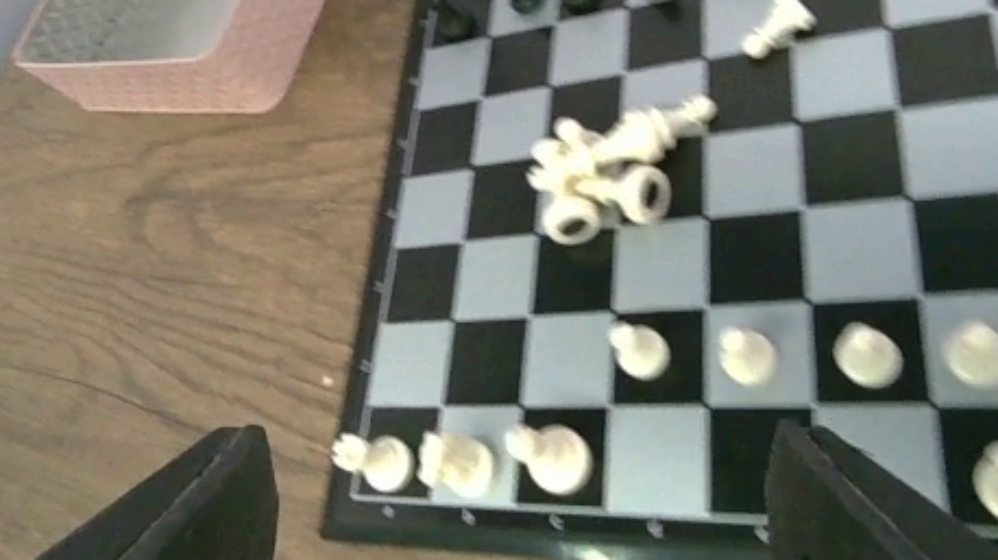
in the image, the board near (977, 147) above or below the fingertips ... Above.
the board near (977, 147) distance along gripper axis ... 16.8 cm.
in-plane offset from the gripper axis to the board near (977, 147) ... 14.1 cm right, then 3.1 cm down.
